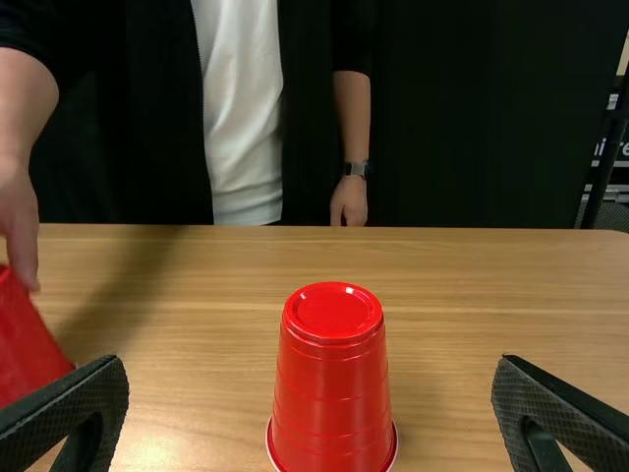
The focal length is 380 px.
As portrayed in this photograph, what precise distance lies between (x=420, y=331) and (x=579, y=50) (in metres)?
0.852

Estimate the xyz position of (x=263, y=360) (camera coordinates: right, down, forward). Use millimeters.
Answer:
(-41, 115, 357)

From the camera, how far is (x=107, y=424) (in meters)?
0.086

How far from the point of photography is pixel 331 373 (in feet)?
0.677

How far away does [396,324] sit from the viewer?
40.1 centimetres

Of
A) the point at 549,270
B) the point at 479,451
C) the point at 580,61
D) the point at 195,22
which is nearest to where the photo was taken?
the point at 479,451

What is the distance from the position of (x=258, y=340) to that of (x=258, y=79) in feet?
1.345

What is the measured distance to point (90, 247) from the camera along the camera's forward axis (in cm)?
58.6

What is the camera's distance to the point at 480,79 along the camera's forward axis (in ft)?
2.760

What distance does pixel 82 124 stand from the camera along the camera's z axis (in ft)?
2.204

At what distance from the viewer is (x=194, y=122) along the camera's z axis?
1.992 ft

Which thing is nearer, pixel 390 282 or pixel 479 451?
pixel 479 451

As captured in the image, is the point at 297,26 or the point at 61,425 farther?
the point at 297,26

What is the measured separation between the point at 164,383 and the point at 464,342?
28.4 cm

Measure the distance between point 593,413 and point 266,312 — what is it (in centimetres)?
37.9

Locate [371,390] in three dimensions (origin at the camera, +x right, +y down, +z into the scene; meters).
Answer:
(0.037, 0.088, 0.218)

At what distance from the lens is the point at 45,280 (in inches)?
19.58

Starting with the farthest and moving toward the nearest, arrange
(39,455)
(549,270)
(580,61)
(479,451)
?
(580,61), (549,270), (479,451), (39,455)

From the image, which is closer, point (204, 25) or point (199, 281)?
point (199, 281)

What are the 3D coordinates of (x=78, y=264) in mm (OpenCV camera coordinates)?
(-328, 38, 539)

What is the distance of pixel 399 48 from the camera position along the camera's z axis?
794 millimetres

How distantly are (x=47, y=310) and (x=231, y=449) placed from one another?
11.92 inches

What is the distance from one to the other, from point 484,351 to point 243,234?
1.282ft
